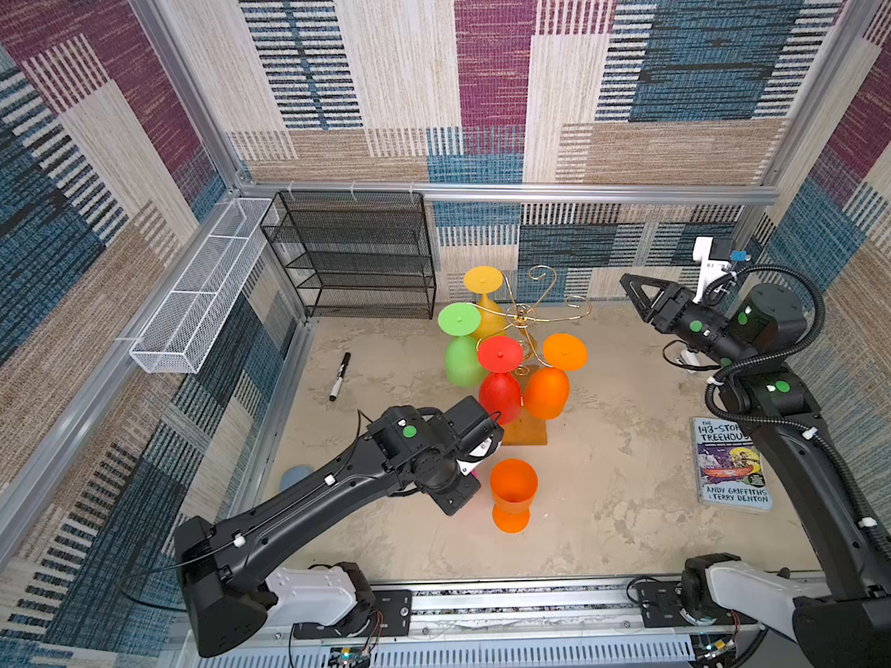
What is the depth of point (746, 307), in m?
0.50
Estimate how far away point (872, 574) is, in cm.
39.0
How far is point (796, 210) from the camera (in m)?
0.91
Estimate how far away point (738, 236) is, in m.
1.07
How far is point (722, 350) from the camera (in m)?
0.56
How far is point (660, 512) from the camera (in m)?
0.86
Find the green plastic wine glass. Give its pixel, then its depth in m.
(459, 320), 0.742 m
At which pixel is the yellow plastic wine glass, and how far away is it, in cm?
(485, 280), 80.2 cm
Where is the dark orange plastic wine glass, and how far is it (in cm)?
(514, 484), 79.6 cm
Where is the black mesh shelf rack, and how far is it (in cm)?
(326, 242), 109.1 cm
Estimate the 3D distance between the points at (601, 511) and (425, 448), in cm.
54.4
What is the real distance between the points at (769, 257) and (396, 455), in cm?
98.9
